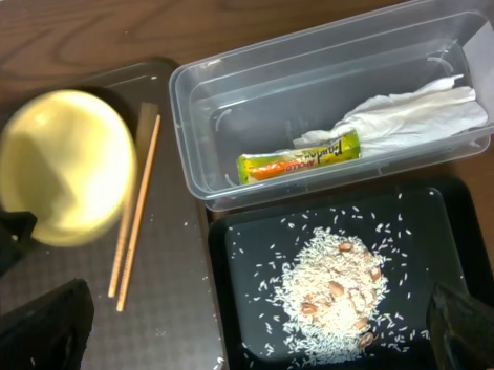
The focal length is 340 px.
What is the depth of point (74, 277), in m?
0.41
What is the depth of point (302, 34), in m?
0.32
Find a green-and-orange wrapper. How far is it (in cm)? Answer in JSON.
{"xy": [263, 167], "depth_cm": 37.0}
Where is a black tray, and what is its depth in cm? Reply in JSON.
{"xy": [443, 246], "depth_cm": 36.1}
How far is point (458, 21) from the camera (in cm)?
33.3
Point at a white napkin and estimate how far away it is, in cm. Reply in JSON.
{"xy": [399, 121], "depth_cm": 36.3}
